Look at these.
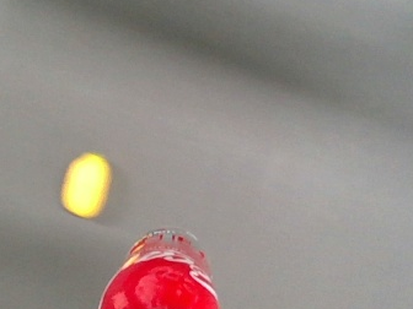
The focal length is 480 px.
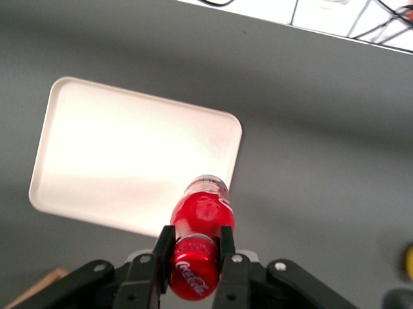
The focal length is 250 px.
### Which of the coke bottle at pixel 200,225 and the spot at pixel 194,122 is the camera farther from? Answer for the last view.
the spot at pixel 194,122

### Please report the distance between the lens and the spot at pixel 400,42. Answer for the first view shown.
It's 67.9 centimeters away.

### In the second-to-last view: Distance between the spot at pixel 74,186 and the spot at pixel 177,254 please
roughly 43.3 centimeters

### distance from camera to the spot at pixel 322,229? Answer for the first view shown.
Close to 67.4 centimeters.

